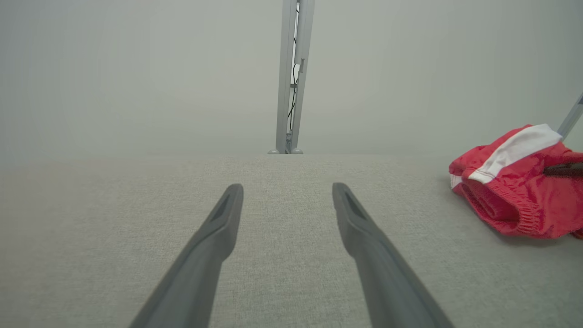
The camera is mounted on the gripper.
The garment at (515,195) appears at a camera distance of 0.24 meters.
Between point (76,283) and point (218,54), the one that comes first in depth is point (76,283).
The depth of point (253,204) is 0.27 meters.
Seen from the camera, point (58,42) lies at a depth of 0.47 meters.
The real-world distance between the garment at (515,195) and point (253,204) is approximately 0.30 meters.
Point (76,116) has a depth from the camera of 0.55 meters.
